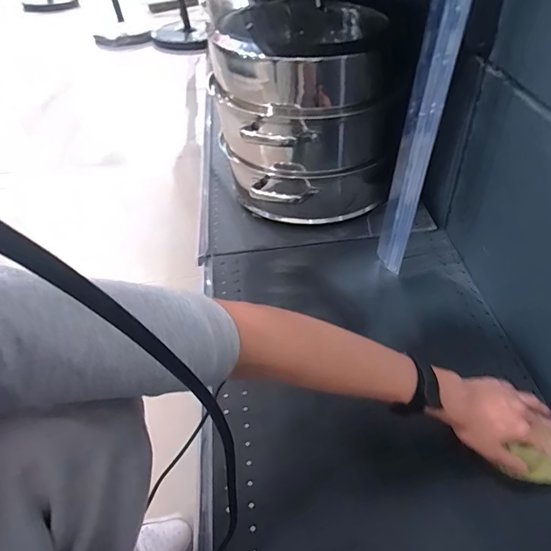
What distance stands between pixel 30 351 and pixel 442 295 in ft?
1.951

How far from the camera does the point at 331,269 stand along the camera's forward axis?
0.733 metres

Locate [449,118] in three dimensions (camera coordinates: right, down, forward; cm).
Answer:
(30.9, -26.8, 70.6)

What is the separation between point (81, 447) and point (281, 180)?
61.9 centimetres

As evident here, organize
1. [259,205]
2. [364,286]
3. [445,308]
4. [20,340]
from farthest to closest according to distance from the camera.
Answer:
[259,205]
[364,286]
[445,308]
[20,340]

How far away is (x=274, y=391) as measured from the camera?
0.540 metres

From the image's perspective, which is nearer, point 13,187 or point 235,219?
point 235,219

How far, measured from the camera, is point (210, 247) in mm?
805

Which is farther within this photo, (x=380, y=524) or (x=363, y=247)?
(x=363, y=247)

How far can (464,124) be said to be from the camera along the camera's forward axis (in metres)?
0.678

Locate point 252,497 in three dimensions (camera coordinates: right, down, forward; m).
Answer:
(-0.025, 0.259, 0.438)

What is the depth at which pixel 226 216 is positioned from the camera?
0.888 metres

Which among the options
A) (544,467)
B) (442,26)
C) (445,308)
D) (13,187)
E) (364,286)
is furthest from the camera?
(13,187)

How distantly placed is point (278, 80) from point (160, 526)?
31.05 inches

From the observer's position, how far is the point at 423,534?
1.253 feet

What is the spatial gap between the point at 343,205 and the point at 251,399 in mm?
478

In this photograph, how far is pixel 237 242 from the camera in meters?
0.809

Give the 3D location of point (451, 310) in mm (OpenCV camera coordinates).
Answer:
(292, 58, 616)

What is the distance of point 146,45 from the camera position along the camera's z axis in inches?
100.63

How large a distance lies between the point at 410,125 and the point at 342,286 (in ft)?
0.882

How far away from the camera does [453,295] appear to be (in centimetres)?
64.4

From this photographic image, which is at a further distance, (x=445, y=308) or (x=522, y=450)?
(x=445, y=308)

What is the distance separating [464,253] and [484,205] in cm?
9.8
